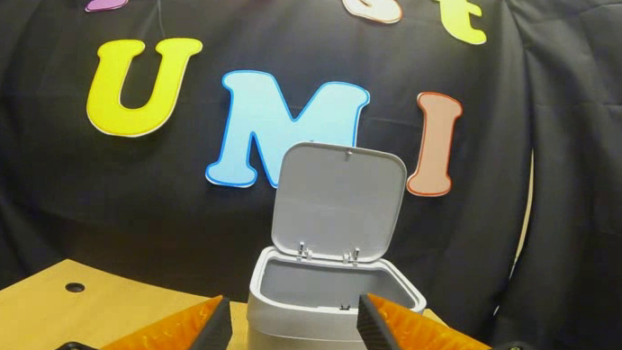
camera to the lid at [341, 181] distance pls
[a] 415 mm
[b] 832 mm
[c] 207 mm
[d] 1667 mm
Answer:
a
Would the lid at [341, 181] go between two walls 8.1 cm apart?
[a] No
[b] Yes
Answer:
a
